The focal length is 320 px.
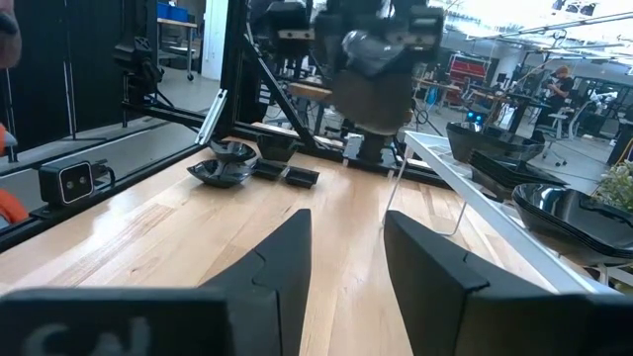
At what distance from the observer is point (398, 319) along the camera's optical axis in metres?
0.335

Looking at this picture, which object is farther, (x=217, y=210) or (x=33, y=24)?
(x=33, y=24)

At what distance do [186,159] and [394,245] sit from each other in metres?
0.590

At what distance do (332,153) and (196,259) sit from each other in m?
0.471

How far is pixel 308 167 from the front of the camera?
702mm

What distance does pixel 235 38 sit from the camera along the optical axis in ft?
2.446

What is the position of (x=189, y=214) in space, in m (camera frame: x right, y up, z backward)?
(-0.174, -0.048, -0.439)

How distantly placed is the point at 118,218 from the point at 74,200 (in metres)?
0.054

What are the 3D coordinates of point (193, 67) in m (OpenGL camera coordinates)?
(-1.442, 1.305, -3.736)

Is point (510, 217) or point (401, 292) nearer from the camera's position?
point (401, 292)

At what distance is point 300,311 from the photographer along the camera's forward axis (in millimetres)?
85

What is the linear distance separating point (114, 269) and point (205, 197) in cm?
18.7

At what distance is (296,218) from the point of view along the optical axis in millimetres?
98

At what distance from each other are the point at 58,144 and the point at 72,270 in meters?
2.141

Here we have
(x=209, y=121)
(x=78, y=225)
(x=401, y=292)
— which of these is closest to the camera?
(x=401, y=292)

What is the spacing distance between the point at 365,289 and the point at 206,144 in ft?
1.677

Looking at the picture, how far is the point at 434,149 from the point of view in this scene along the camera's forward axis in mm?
432

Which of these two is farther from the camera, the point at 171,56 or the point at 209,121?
the point at 171,56

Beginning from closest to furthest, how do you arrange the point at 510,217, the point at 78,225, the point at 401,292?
the point at 401,292 < the point at 510,217 < the point at 78,225

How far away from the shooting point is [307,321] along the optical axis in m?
0.307

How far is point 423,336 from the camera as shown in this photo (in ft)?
0.247

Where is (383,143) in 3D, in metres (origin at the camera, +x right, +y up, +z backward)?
(0.157, 0.084, -0.759)

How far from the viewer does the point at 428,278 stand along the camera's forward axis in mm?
72
